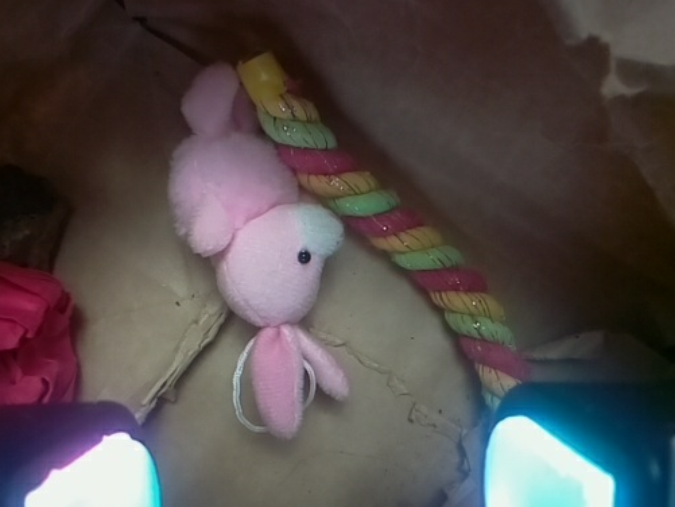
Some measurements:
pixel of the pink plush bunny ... (249,233)
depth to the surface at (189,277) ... 16.6 cm
